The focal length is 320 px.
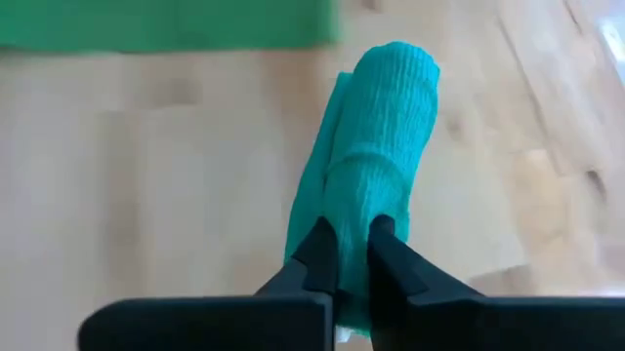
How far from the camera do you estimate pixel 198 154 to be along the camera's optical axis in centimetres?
17.1

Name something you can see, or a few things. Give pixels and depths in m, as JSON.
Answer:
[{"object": "teal roll", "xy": [363, 209], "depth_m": 0.096}, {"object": "teal rolled bandage", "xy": [380, 137], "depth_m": 0.107}]

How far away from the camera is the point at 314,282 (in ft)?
0.21

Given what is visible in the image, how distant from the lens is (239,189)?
6.68 inches

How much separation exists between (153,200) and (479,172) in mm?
187

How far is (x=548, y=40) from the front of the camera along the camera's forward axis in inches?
9.25

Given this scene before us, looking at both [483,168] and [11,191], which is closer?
[11,191]

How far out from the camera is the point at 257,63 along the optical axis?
7.52 inches

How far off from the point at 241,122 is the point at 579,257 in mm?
218

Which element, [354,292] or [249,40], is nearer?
[354,292]

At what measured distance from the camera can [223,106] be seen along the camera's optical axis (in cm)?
18.1

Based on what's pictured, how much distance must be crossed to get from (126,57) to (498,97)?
0.23 metres

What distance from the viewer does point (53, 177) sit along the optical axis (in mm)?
157

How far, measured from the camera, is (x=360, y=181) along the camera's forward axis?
10.0 centimetres

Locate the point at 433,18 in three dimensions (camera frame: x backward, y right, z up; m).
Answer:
(-0.223, 0.081, 0.112)

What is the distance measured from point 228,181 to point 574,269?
210mm

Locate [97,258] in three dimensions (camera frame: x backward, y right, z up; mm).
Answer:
(-150, -106, -40)

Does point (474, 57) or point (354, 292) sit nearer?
point (354, 292)
